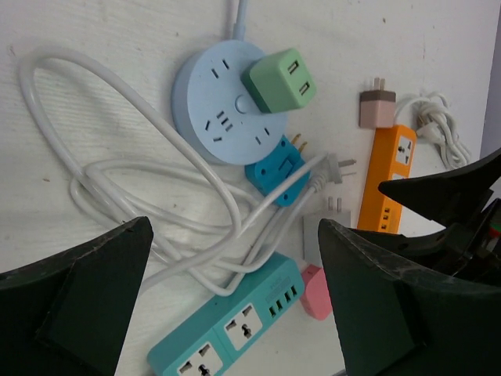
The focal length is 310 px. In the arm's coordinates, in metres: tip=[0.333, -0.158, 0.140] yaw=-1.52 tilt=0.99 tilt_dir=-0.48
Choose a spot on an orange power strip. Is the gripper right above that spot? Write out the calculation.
Orange power strip: at (394, 145)
Where the gripper would land: (147, 202)
Offset right in the picture ≈ 0.303 m
Offset up in the picture ≈ 0.056 m
Picture right, in the arm's axes = (cos(yaw), sin(yaw)) = (cos(-1.52), sin(-1.52)) = (0.051, -0.999)
Picture up, in the arm's axes = (-sin(yaw), cos(yaw)) = (0.999, 0.051)
Move = offset right * picture right + offset up * picture up = 0.303 * (0.051, -0.999) + 0.056 * (0.999, 0.051) = (0.071, -0.300) m
Goal = tip + move = (0.333, -0.158) + (0.071, -0.300) = (0.404, -0.458) m
Length of the move = sqrt(0.071^2 + (-0.300)^2) = 0.308 m
Lined up (within 0.02 m)? 0.308 >= 0.02, so no
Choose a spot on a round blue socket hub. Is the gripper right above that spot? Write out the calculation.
Round blue socket hub: at (216, 115)
Where the gripper would land: (147, 202)
Offset right in the picture ≈ 0.046 m
Offset up in the picture ≈ 0.069 m
Picture right, in the arm's axes = (cos(yaw), sin(yaw)) = (cos(-1.52), sin(-1.52)) = (0.051, -0.999)
Picture up, in the arm's axes = (-sin(yaw), cos(yaw)) = (0.999, 0.051)
Move = offset right * picture right + offset up * picture up = 0.046 * (0.051, -0.999) + 0.069 * (0.999, 0.051) = (0.071, -0.042) m
Goal = tip + move = (0.333, -0.158) + (0.071, -0.042) = (0.404, -0.200) m
Length of the move = sqrt(0.071^2 + (-0.042)^2) = 0.082 m
Lined up (within 0.02 m)? 0.082 >= 0.02, so no
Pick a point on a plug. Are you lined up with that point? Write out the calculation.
Plug: at (279, 82)
Where the gripper would land: (147, 202)
Offset right in the picture ≈ 0.073 m
Offset up in the picture ≈ 0.089 m
Picture right, in the arm's axes = (cos(yaw), sin(yaw)) = (cos(-1.52), sin(-1.52)) = (0.051, -0.999)
Picture up, in the arm's axes = (-sin(yaw), cos(yaw)) = (0.999, 0.051)
Move = offset right * picture right + offset up * picture up = 0.073 * (0.051, -0.999) + 0.089 * (0.999, 0.051) = (0.093, -0.068) m
Goal = tip + move = (0.333, -0.158) + (0.093, -0.068) = (0.426, -0.226) m
Length of the move = sqrt(0.093^2 + (-0.068)^2) = 0.115 m
Lined up (within 0.02 m)? 0.115 >= 0.02, so no
